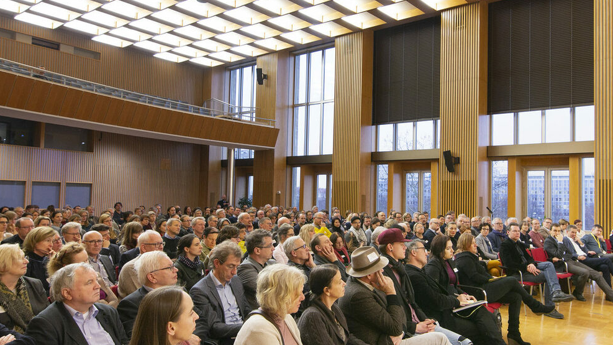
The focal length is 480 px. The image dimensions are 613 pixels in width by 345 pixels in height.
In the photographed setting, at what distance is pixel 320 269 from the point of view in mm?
2497

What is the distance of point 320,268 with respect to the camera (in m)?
2.50

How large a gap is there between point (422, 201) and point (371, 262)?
10481 millimetres

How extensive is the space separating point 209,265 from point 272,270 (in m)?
1.82

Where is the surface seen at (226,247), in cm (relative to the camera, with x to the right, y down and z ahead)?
(-52, 50, 326)

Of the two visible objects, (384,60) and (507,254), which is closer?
(507,254)

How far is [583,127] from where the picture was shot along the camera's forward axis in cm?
996

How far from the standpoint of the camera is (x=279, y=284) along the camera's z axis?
2.16m

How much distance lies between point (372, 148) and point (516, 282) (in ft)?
31.3

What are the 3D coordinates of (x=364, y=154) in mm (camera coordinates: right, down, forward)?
(1692, -499, 13551)

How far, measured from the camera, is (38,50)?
1469 centimetres

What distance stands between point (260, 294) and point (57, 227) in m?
6.46

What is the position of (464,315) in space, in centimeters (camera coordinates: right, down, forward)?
(124, 112, 360)

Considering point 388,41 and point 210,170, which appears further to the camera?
point 210,170

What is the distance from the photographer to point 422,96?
1274 centimetres

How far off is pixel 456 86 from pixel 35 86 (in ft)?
31.5

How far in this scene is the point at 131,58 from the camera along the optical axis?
16.5 m

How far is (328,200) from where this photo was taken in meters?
15.0

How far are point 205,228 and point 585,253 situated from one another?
5614 millimetres

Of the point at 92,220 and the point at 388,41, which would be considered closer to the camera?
the point at 92,220

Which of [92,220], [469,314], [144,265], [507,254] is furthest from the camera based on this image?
[92,220]

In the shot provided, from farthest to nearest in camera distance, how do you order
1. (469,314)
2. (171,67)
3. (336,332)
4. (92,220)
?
1. (171,67)
2. (92,220)
3. (469,314)
4. (336,332)

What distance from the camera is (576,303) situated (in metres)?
6.37
